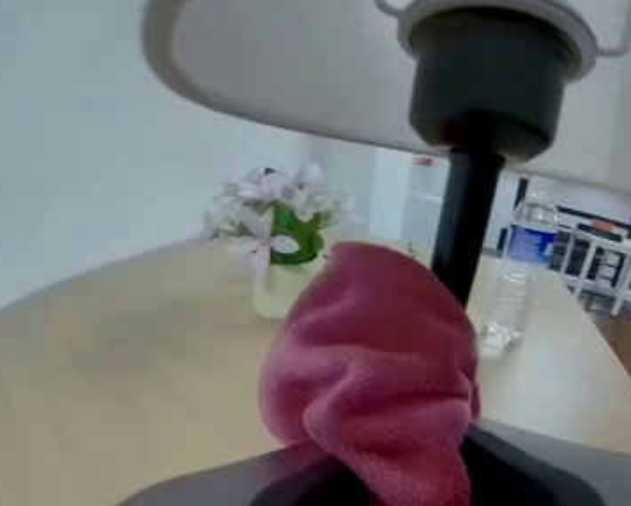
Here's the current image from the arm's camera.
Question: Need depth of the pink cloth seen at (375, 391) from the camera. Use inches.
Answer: It's roughly 2.4 in from the lens.

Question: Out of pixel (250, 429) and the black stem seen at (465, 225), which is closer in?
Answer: The black stem seen at (465, 225), by the look of it.

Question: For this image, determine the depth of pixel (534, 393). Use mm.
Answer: 185 mm from the camera.

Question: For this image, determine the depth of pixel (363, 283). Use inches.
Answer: 3.2 in, roughly.

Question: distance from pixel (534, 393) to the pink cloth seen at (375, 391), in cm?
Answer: About 26.1 cm, straight-line.

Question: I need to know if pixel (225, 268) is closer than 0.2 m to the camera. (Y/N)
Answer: N.

